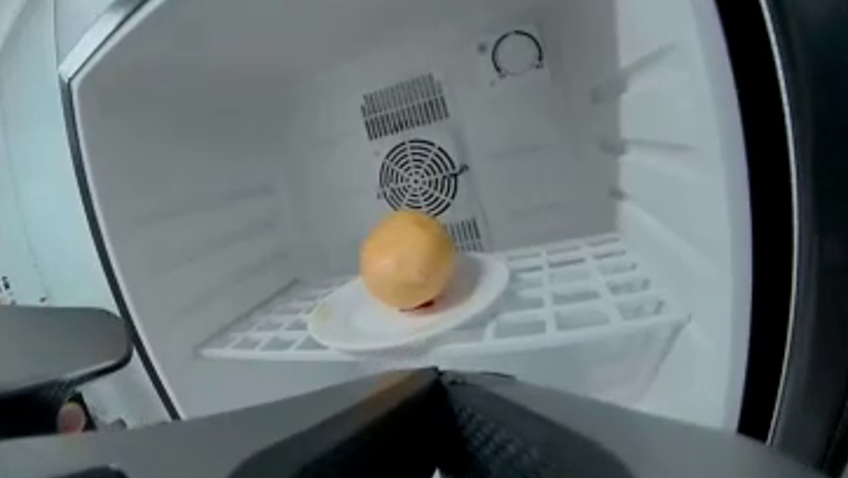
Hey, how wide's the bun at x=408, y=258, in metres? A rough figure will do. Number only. 0.06
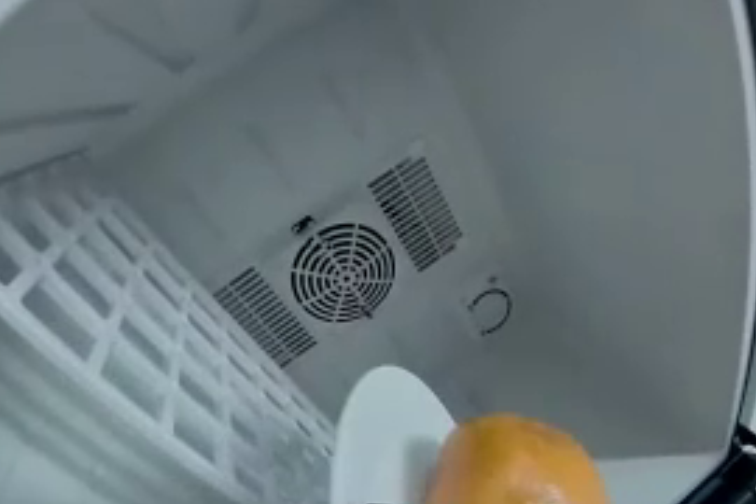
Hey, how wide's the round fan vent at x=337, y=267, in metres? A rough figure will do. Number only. 0.08
